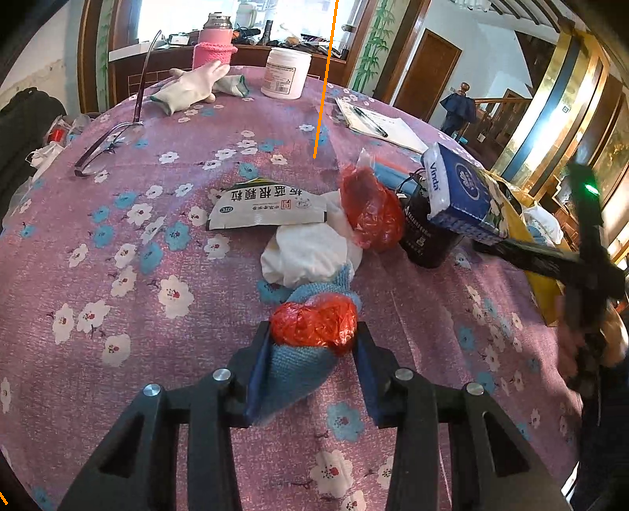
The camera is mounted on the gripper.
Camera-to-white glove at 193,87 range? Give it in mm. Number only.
269
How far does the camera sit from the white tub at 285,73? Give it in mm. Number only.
345
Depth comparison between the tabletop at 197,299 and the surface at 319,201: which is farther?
surface at 319,201
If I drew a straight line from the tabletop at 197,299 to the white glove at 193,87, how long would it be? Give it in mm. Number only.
356
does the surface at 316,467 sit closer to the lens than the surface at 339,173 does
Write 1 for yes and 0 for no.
1
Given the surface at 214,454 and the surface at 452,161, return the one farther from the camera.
surface at 452,161
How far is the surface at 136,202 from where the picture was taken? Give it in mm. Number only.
154
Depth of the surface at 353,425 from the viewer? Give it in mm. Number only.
104
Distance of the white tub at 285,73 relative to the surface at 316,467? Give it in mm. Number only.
527
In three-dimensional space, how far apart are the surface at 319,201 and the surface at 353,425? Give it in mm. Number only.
135
